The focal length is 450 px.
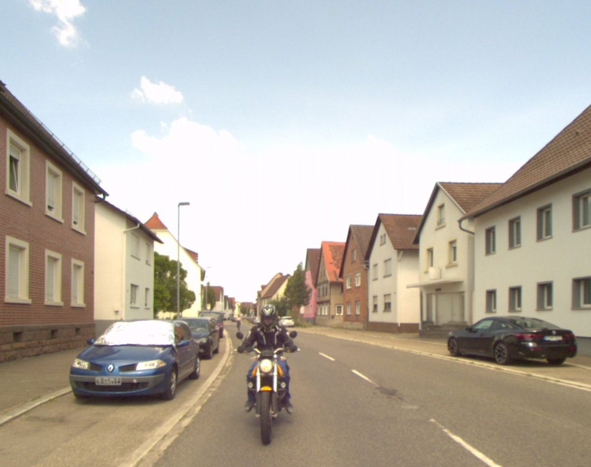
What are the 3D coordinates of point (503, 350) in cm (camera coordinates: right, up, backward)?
(589, -333, -1228)

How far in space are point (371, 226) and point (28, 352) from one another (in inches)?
1457

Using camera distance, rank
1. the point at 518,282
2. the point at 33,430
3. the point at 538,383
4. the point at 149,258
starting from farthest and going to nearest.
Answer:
the point at 149,258, the point at 518,282, the point at 538,383, the point at 33,430

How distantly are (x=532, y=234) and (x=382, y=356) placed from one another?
7.27 metres

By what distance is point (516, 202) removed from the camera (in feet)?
60.8

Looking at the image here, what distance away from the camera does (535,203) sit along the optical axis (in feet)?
56.8

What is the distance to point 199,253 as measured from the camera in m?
63.9

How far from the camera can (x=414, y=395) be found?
27.9 feet

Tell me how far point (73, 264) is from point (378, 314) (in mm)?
26014

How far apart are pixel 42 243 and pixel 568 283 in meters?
17.5

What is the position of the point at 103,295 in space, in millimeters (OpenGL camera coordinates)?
(-10579, -3515, -24294)

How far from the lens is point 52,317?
49.3 ft

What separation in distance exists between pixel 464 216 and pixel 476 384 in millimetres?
14900

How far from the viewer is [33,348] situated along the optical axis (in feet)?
43.7

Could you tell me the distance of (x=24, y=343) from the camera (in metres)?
12.8

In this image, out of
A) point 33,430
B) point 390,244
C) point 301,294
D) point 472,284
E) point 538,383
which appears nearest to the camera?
point 33,430

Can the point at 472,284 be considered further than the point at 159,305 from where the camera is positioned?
No

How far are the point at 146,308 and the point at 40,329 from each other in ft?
51.0

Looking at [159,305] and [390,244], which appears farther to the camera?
[390,244]

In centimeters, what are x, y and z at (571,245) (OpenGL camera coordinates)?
(916, -50, -1512)

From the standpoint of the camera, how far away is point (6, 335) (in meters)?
11.9

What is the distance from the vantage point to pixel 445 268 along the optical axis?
2473 cm

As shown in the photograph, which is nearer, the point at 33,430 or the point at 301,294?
the point at 33,430
